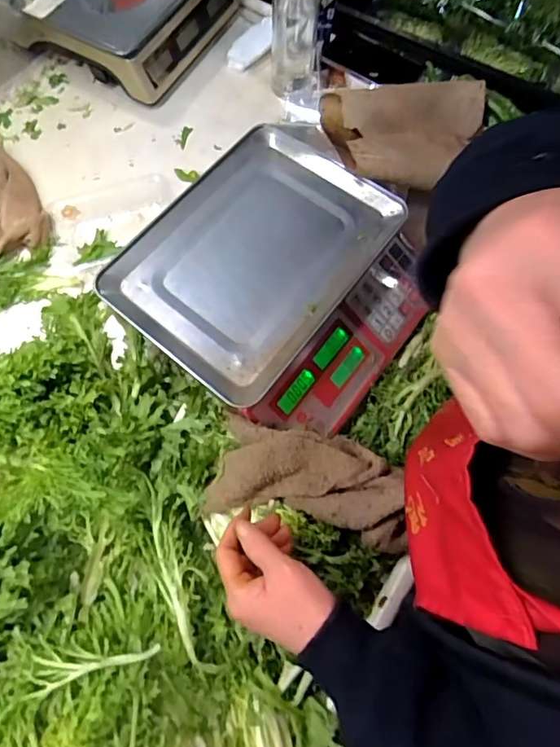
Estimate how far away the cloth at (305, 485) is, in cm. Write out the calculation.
Endpoints: (203, 494), (406, 536)
True size ≈ 21.7 cm
Size in pixels = sqrt((406 - 203)^2 + (536 - 494)^2) = 207 px
Focal length ≈ 500 px
Depth = focal length * true size / size in pixels = 500 * 21.7 / 207 = 52.4 cm
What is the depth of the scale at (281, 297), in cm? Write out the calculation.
Endpoints: (180, 194), (389, 365)
True size ≈ 33.7 cm
Size in pixels = sqrt((389 - 180)^2 + (365 - 194)^2) = 270 px
Depth = focal length * true size / size in pixels = 500 * 33.7 / 270 = 62.4 cm
